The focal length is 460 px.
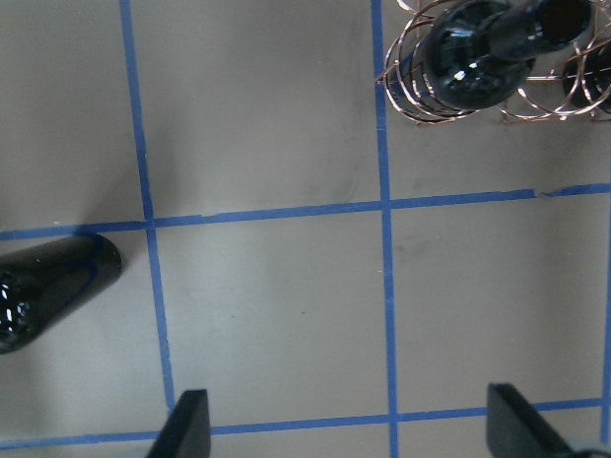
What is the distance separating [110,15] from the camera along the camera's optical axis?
1.452 feet

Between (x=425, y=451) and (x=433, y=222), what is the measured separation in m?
0.26

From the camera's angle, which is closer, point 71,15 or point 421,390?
point 71,15

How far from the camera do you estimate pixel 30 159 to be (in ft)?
1.53

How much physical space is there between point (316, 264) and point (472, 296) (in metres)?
0.17

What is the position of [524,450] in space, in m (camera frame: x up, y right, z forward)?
(-0.059, 0.058, 0.119)

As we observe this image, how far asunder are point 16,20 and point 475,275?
528 millimetres

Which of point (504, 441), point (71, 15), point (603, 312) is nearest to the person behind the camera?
point (504, 441)

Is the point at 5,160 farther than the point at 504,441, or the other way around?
the point at 5,160

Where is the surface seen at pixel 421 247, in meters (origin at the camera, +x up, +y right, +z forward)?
(-0.020, 0.121, 0.475)

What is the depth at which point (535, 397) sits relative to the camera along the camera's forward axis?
0.50 meters

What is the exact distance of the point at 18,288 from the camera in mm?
329

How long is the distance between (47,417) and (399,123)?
499 millimetres

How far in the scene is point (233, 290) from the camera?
0.48 meters

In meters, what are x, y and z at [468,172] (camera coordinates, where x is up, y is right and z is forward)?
(0.057, 0.167, 0.462)

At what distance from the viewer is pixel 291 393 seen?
0.50 metres

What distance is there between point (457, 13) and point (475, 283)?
0.29 meters

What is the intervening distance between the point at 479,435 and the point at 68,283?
452 mm

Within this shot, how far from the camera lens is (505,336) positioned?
48.9 centimetres

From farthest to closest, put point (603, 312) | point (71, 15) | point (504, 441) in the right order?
1. point (603, 312)
2. point (71, 15)
3. point (504, 441)

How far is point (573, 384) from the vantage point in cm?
49.7

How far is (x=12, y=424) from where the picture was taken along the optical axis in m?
0.51
